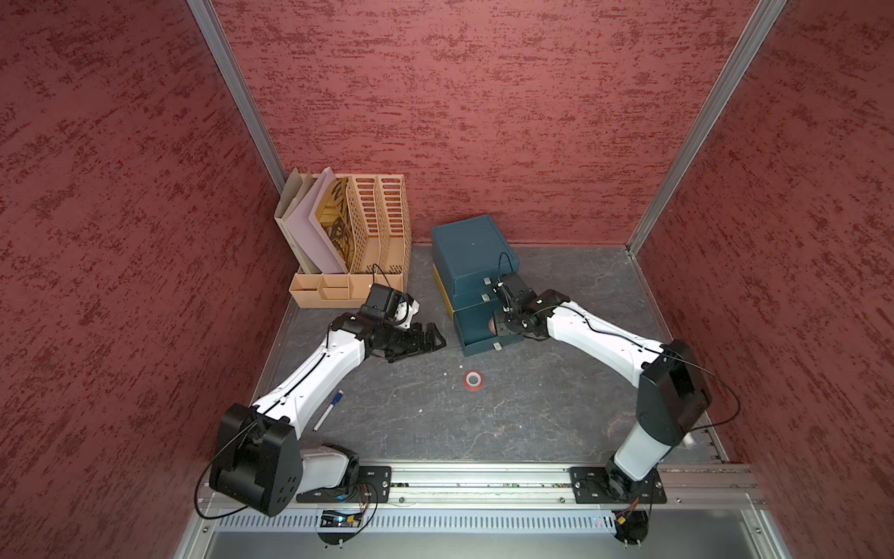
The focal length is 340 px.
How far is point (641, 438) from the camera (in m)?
0.56
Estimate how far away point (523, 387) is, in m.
0.91
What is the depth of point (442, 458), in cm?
79.5
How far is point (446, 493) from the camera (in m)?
0.75
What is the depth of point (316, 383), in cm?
48.1
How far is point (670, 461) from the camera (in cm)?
79.6
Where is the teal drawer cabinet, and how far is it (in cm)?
(469, 256), 90.4 cm
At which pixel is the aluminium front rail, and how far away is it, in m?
(417, 486), 0.765 m
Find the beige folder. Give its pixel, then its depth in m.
(304, 266), 1.010 m
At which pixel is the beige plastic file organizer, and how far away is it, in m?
(374, 251), 1.193 m
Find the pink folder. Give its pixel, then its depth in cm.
(318, 257), 100.7 cm
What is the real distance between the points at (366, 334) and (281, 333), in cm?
62.9
